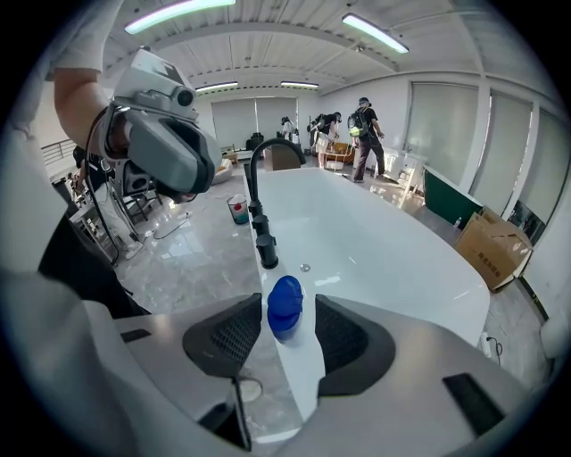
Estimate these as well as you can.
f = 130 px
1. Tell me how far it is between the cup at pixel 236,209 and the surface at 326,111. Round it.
543 cm
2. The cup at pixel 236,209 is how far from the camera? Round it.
145 cm
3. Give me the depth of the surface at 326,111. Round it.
406 cm
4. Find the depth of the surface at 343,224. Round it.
103 cm
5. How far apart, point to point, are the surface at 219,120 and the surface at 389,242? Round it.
595 cm
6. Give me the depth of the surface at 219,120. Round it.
377 cm
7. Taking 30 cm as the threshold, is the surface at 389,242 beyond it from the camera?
yes
